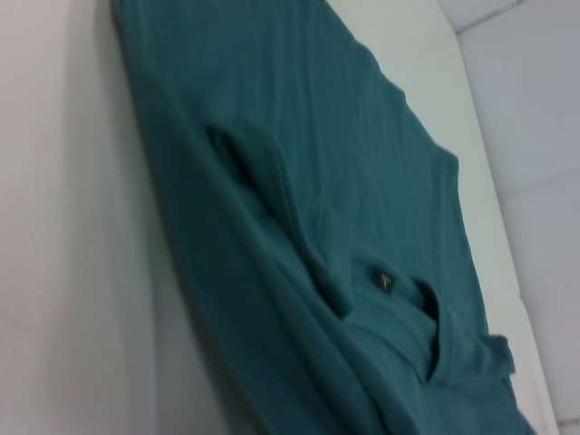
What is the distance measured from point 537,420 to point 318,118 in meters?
0.524

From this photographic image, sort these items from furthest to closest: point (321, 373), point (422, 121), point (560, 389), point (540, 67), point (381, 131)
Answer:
1. point (540, 67)
2. point (560, 389)
3. point (422, 121)
4. point (381, 131)
5. point (321, 373)

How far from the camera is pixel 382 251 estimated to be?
0.425 m

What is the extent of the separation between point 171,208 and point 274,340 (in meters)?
0.074

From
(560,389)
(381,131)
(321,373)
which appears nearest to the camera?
(321,373)

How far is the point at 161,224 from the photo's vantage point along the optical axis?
234 mm

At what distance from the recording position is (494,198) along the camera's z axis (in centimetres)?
93.7

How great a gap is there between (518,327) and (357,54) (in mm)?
469

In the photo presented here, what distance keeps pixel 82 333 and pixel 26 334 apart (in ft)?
0.065

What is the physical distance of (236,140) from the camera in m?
0.282

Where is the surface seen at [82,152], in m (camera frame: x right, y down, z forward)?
(-0.076, -0.026, 0.209)

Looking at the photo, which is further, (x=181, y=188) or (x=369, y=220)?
(x=369, y=220)

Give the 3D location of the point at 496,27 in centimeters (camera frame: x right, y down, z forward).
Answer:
(40.6, -37.2, 106.9)

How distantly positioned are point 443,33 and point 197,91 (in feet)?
2.753

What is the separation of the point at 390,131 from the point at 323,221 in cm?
23.1

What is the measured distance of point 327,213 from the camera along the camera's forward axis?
35.6 centimetres

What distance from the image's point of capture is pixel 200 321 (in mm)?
237

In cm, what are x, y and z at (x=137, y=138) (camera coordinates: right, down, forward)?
(-6.3, -3.6, 23.7)

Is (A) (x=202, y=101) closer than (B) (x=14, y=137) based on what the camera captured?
No

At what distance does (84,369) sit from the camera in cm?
18.4

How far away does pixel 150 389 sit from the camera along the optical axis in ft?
0.667

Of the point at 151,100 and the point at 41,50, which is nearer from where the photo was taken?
the point at 41,50

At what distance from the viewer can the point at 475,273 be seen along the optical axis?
0.618m
